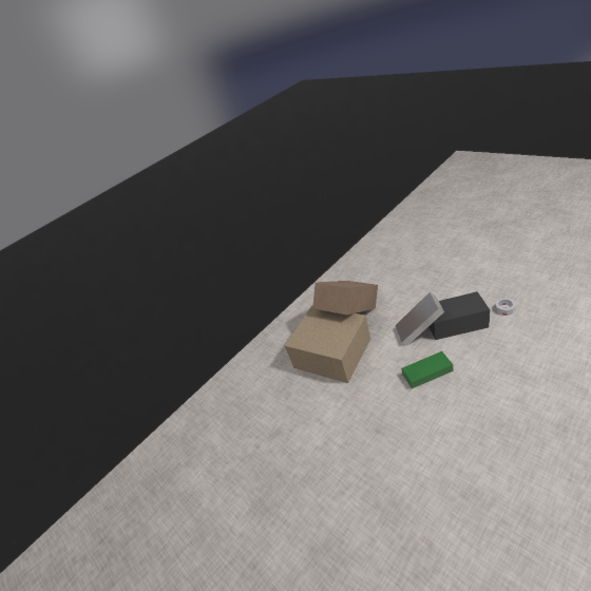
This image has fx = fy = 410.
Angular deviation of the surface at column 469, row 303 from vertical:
90°
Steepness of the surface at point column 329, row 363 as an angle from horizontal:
90°
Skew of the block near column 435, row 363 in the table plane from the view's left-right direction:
17°
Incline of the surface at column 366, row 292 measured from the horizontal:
90°
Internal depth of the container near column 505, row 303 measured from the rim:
1cm
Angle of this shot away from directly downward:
52°
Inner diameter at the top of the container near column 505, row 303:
2cm
